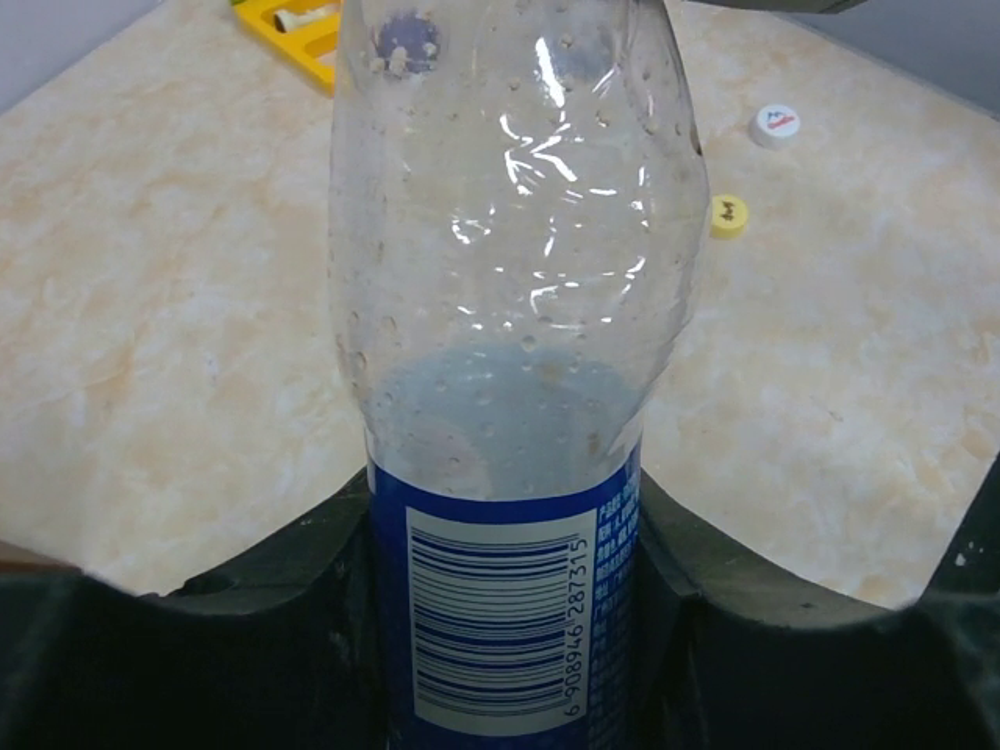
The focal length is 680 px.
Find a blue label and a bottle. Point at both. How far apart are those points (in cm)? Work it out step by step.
Blue label: pixel (503, 574), depth: about 8.8 cm
Bottle: pixel (522, 178), depth: about 7.9 cm
Gap across the image: about 4.9 cm
Depth gap = 8.8 - 7.9 = 0.9 cm
Distance = sqrt(gap across the image^2 + depth gap^2) = sqrt(4.9^2 + 0.9^2) = 5.0 cm
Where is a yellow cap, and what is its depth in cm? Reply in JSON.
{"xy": [728, 207], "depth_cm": 45.3}
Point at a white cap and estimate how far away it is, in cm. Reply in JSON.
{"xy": [775, 125], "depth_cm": 48.0}
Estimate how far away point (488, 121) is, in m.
0.079
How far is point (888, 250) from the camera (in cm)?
44.9
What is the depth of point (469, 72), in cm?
7.8
